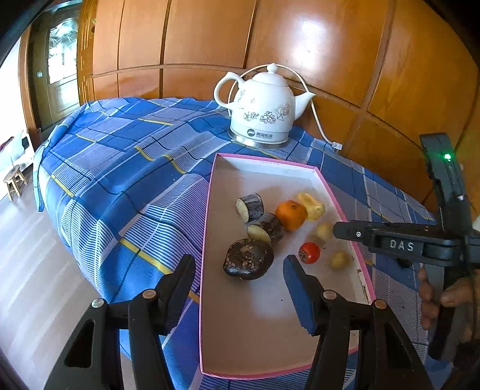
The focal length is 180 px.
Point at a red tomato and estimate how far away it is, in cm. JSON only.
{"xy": [309, 253], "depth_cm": 19.3}
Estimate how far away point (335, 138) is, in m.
0.490
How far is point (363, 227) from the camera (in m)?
0.142
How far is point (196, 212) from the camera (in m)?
0.231
